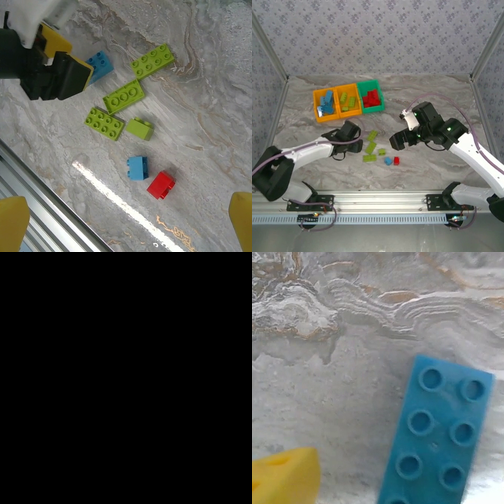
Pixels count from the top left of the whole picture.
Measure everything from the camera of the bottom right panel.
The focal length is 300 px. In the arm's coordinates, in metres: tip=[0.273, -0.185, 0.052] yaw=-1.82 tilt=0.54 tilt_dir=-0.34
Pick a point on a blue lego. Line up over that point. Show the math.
Blue lego: at (433, 453)
Where the gripper would land: (410, 452)
Gap right in the image ≈ 0.008 m
Gap up in the image ≈ 0.000 m
Image right, in the arm's axes = (cos(yaw), sin(yaw)) = (cos(-1.82), sin(-1.82)) = (-0.247, -0.969)
Image up, in the arm's axes = (-sin(yaw), cos(yaw)) = (0.969, -0.247)
Move = gap right · image right + gap up · image up = 0.008 · (-0.247, -0.969) + 0.000 · (0.969, -0.247) = (-0.002, -0.008) m
Target = tip + move = (0.273, -0.185) + (-0.002, -0.008) = (0.271, -0.193) m
Distance to move = √((-0.002)² + (-0.008)²) = 0.008 m
Lined up already (within 0.02 m)? 0.008 < 0.02, so yes
